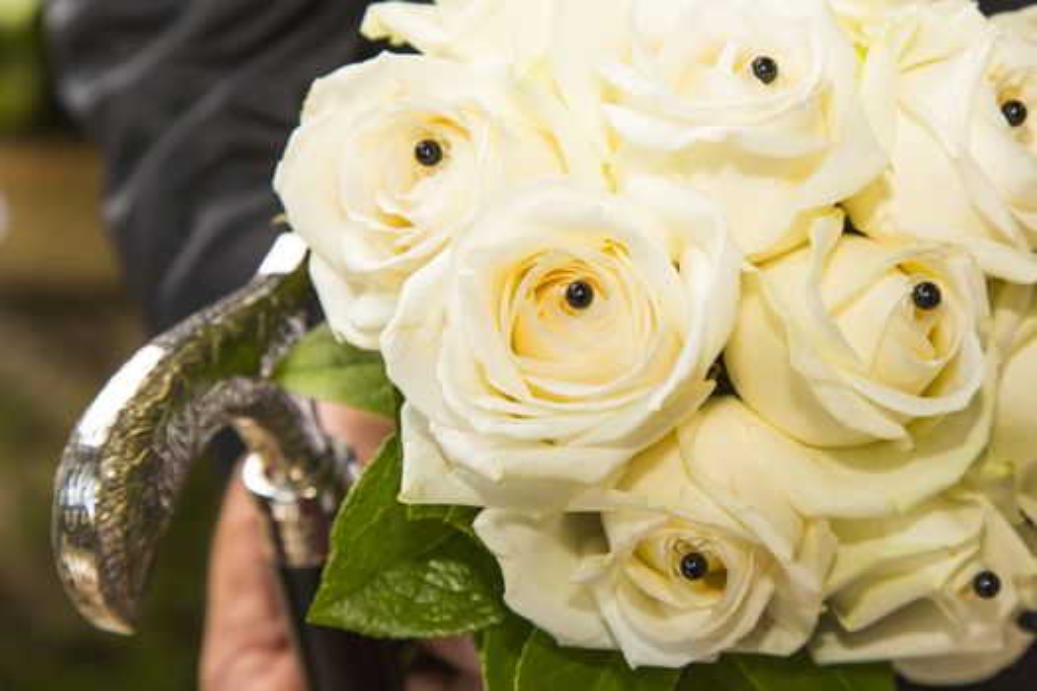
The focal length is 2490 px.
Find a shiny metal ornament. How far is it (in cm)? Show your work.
Position in the image: (174, 429)
Edges: (68, 591), (309, 283)
Apparent span = sqrt((309 - 68)^2 + (591 - 283)^2) = 391 px
True span: about 8.5 cm
Depth = focal length * true span / apparent span = 2490 * 8.5 / 391 = 54.1 cm
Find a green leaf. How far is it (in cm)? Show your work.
Position in the image: (403, 567)
Edges: (338, 514), (486, 626)
Apparent span = sqrt((486 - 338)^2 + (626 - 514)^2) = 186 px
True span: about 4.0 cm
Depth = focal length * true span / apparent span = 2490 * 4.0 / 186 = 53.5 cm
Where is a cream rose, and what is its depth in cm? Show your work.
Position in the image: (666, 567)
Edges: (492, 551), (820, 575)
Apparent span = sqrt((820 - 492)^2 + (575 - 551)^2) = 329 px
True span: about 6.6 cm
Depth = focal length * true span / apparent span = 2490 * 6.6 / 329 = 50.0 cm
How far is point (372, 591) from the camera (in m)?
0.538
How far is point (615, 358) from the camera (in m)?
0.477
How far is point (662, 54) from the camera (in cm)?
49.3
